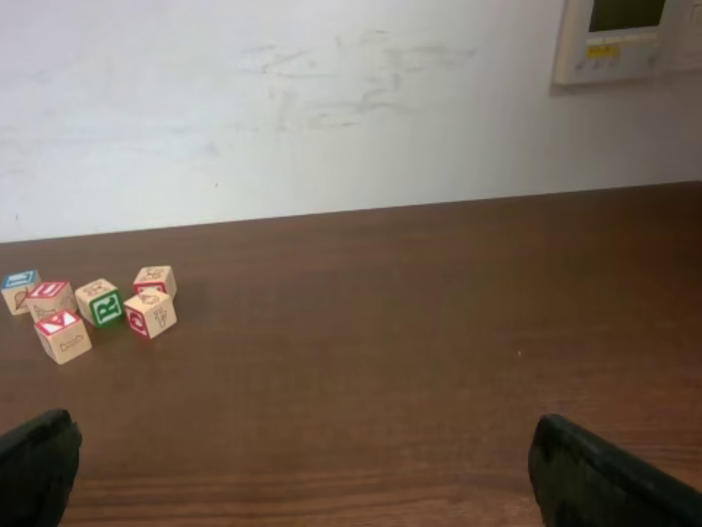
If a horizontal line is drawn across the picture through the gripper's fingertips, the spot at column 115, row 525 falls below it.
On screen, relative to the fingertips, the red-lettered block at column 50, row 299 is higher.
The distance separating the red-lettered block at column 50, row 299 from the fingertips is 16.2 in.
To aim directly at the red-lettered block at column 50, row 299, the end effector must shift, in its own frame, down.
